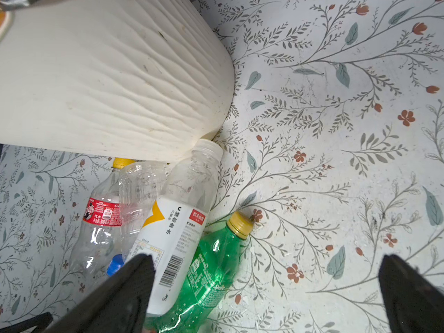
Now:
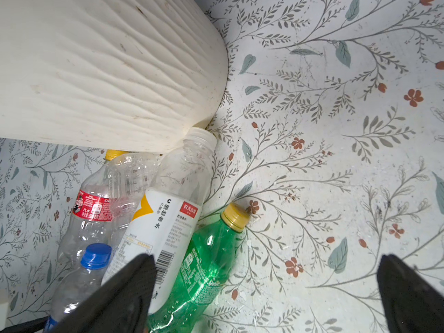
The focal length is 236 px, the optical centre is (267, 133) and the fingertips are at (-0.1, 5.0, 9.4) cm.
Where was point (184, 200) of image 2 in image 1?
[193, 208]
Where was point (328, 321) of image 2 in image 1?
[326, 325]
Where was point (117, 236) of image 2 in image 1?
[127, 241]
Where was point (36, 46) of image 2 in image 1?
[73, 69]
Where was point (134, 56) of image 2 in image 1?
[155, 75]
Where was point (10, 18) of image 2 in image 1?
[55, 46]
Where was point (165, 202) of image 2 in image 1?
[176, 210]
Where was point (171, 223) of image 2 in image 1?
[181, 229]
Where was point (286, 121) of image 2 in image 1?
[288, 135]
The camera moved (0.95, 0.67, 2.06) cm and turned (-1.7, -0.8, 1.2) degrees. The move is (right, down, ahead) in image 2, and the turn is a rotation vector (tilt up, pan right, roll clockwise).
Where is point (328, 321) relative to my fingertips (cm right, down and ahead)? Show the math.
Same point in image 1: (326, 325)
Lens distortion: small
Corrected for the turn = (326, 325) rotated by (1.7, 0.8, -1.2) degrees = (332, 313)
Disparity in y = 313 - 321 = -8 px, too small to triangulate
Estimated depth: about 22.9 cm
Right of the camera: about 5.9 cm
Down from the camera: about 17.2 cm
Offset = (right, down, depth) - fingertips = (5.9, 17.2, 22.9) - (-0.1, 5.0, 9.4) = (6.0, 12.2, 13.5) cm
Between the fingers? no
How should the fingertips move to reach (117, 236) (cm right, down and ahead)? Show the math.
Same point in image 1: (127, 241)
Lens distortion: small
Corrected for the turn = (127, 241) rotated by (1.7, 0.8, -1.2) degrees = (135, 235)
Disparity in x = 135 - 117 = 18 px
Pixels from centre = 135 - 267 = -132 px
Depth = (focal length * move right - pixels from centre * move ahead) / disparity = (236 * 0.95 - (-132) * 2.06) / 18 = (224.2 - (-271.92)) / 18 = 496.12 / 18 = 27.6 cm
Right of the camera: about -17.5 cm
Down from the camera: about 11.4 cm
Offset = (right, down, depth) - fingertips = (-17.5, 11.4, 27.6) - (-0.1, 5.0, 9.4) = (-17.4, 6.4, 18.2) cm
Between the fingers? no
